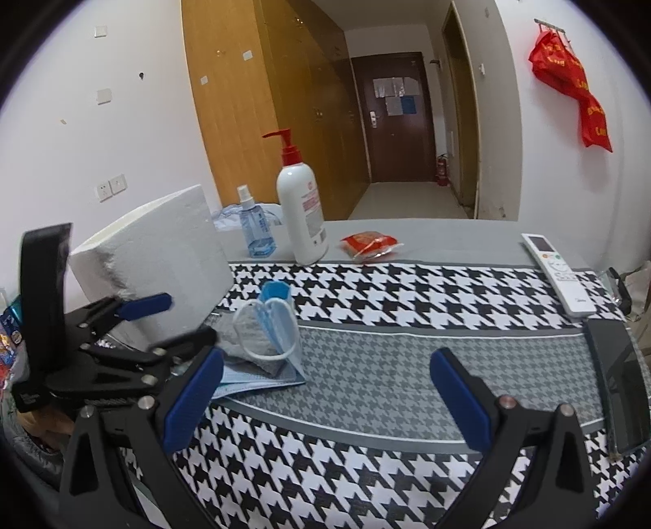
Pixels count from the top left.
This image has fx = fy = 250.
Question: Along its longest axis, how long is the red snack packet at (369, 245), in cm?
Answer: 7.5

